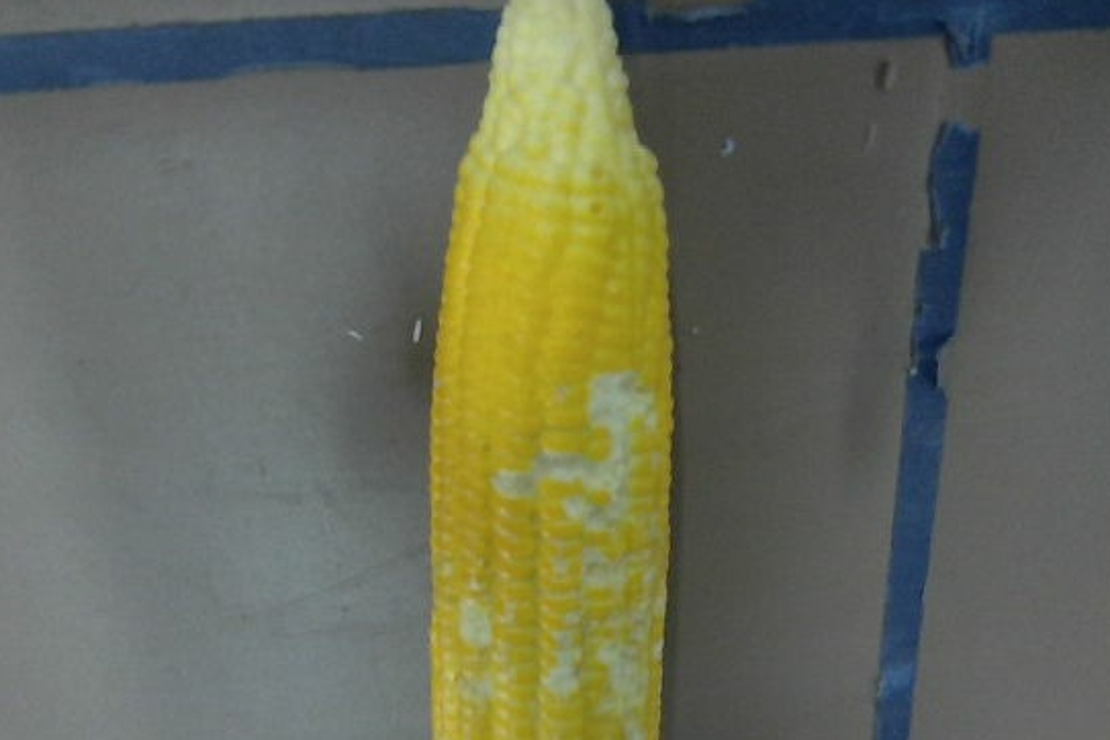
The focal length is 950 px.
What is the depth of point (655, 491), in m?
0.176
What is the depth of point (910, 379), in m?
0.212
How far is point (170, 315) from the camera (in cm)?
19.9
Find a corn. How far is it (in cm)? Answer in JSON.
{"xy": [550, 407], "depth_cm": 16.4}
